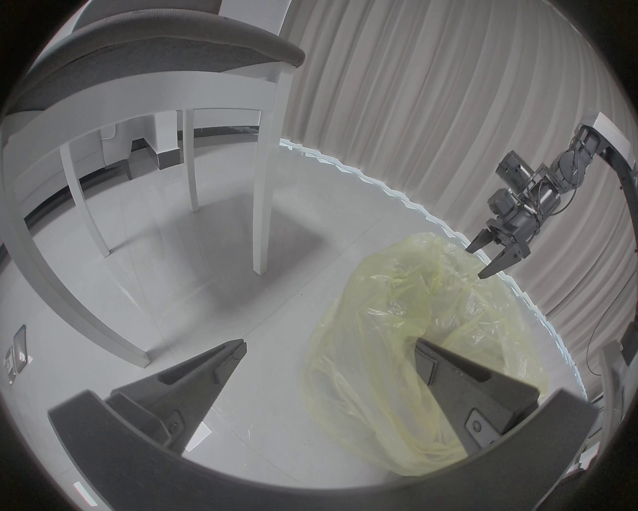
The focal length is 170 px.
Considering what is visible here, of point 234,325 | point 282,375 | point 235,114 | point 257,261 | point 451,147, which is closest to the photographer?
point 282,375

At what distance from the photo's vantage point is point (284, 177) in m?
0.905

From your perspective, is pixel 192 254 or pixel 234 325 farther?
pixel 192 254

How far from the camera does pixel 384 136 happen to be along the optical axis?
105.4cm

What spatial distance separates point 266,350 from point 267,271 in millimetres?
201

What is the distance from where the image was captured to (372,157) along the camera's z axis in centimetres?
119.1

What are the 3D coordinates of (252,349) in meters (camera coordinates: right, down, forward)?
(-0.131, 0.179, 0.298)

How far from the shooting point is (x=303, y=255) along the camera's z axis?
514 mm

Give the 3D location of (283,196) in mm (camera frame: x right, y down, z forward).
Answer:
(-160, -269, 740)

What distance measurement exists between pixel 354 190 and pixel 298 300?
0.860 metres

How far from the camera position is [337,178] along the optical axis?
3.701ft

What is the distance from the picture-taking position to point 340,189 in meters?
0.990

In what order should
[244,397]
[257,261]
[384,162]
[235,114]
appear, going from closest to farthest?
1. [244,397]
2. [257,261]
3. [384,162]
4. [235,114]

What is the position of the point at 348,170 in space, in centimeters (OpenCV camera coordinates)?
(24.4, -73.8, 136.8)

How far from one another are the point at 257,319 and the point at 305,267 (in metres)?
0.197

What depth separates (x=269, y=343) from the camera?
1.034ft

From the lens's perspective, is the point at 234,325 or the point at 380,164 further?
the point at 380,164

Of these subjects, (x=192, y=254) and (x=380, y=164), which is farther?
(x=380, y=164)

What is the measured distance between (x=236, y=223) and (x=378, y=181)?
1.172 meters

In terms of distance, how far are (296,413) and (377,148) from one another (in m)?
1.482

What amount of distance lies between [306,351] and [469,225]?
1.387 metres

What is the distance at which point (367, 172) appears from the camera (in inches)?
50.47

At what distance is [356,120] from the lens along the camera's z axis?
1.115 metres
